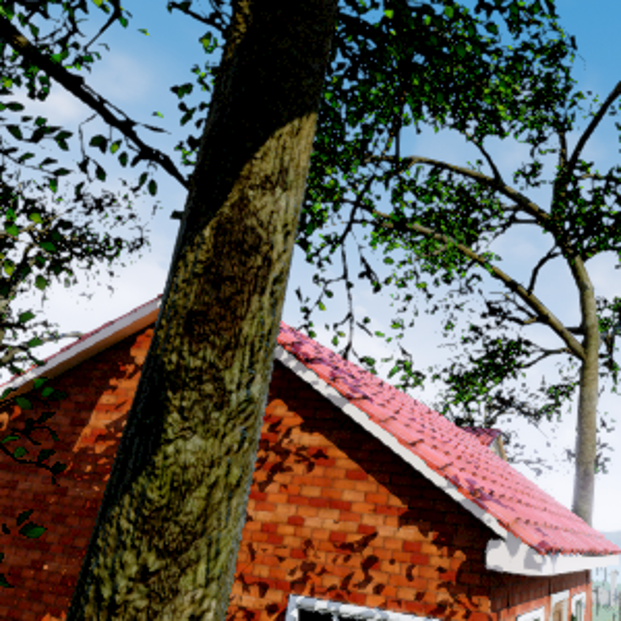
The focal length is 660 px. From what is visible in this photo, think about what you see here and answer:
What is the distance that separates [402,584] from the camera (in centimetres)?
811

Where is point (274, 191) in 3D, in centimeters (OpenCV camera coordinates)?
(-19, -73, 411)

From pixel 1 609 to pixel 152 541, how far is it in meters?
8.58

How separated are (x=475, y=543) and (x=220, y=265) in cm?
548

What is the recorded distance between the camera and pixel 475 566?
25.4 ft

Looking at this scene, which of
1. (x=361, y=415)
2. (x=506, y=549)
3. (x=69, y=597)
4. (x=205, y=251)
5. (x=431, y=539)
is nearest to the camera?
(x=205, y=251)

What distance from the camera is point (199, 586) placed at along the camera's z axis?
3709mm

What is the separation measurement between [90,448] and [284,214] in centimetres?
805

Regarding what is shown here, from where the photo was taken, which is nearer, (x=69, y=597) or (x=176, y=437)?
(x=176, y=437)

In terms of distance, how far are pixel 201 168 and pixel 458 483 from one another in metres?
5.26

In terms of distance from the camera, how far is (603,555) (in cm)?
1252

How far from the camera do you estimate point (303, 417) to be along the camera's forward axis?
9.50m

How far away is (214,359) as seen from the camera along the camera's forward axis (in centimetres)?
383

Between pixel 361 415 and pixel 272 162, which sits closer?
pixel 272 162

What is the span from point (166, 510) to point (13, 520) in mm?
8739

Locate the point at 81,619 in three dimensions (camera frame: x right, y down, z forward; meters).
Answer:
(-1.05, 1.48, 3.67)

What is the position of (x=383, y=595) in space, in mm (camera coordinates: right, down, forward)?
(942, 3352, 8189)

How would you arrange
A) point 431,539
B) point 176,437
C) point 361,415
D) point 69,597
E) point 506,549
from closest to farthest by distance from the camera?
point 176,437
point 506,549
point 431,539
point 361,415
point 69,597

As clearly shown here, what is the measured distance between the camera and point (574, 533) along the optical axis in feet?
36.3

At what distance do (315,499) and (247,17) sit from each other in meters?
6.40

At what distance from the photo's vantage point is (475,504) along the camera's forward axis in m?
7.67

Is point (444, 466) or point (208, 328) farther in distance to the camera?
point (444, 466)

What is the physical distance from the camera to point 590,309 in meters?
30.0
